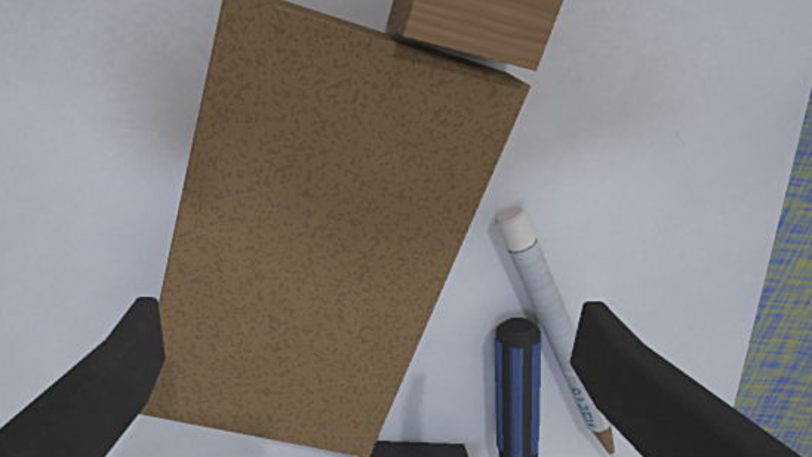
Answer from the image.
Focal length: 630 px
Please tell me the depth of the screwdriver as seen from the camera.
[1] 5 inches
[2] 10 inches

[2] 10 inches

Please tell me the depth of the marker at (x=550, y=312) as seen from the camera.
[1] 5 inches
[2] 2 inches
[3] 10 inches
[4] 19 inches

[3] 10 inches

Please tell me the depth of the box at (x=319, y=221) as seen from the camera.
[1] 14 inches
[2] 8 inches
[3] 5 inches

[2] 8 inches

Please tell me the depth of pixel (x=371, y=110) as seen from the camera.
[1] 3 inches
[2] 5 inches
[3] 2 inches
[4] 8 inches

[4] 8 inches

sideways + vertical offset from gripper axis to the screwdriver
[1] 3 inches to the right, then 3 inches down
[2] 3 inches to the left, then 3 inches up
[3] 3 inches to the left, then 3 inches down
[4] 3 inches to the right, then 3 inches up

[1] 3 inches to the right, then 3 inches down

